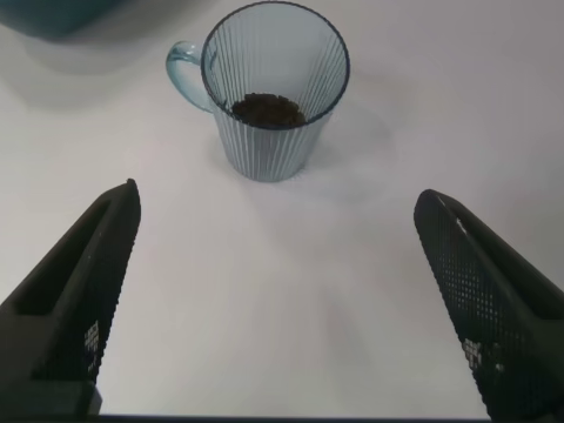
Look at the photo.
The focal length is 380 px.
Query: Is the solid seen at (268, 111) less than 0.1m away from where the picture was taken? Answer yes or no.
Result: No.
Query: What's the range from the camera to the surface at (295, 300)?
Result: 0.287m.
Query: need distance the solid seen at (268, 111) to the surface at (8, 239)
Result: 0.226m.
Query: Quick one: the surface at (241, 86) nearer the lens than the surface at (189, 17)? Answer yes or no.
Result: Yes.
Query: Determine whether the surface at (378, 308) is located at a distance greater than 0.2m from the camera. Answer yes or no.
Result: Yes.
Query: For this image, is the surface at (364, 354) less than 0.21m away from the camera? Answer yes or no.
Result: No.
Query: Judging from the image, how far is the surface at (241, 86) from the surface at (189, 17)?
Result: 0.117m.
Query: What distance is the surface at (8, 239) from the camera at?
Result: 0.277m.
